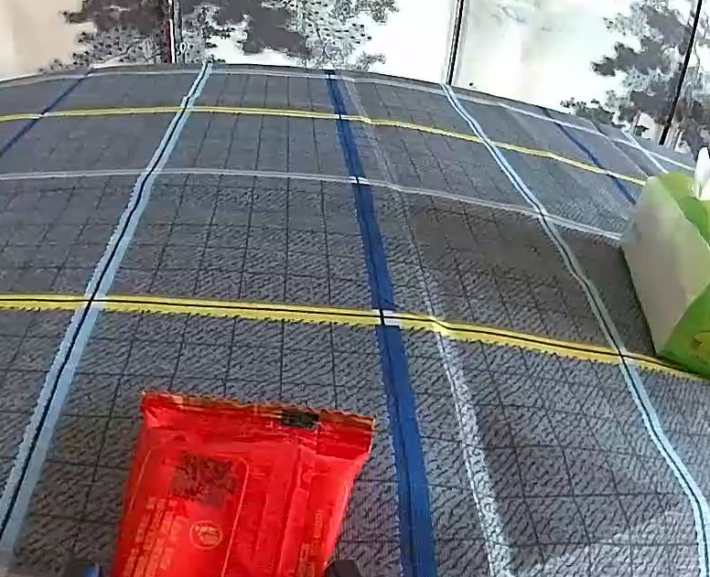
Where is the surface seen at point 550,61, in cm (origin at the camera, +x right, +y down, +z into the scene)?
(39.6, -45.0, 99.1)

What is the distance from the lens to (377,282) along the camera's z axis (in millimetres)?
220

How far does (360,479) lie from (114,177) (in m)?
0.204

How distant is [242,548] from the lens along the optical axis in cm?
10.4

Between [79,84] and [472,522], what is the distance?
43.9 cm

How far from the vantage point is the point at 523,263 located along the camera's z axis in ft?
0.835

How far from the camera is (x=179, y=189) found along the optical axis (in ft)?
0.854

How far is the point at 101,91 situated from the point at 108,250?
0.804 feet

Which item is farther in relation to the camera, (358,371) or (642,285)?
(642,285)

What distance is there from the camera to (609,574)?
0.131 m

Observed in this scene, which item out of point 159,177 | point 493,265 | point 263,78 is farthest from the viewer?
point 263,78

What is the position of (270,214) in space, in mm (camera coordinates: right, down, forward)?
(-37, -34, 250)

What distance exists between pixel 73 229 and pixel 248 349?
10.8 centimetres

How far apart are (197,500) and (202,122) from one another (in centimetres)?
28.2

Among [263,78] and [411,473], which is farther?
[263,78]

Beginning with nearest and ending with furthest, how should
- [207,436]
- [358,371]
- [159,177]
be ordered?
[207,436] < [358,371] < [159,177]

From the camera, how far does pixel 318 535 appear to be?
11.1 centimetres

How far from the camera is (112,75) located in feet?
1.414

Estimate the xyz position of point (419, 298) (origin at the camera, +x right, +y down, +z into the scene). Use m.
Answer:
(0.025, 0.003, 0.215)

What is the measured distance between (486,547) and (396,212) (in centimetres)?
17.1

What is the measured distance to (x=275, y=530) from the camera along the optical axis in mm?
110

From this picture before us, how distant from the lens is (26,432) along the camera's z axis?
0.135 m

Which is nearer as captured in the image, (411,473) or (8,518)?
(8,518)
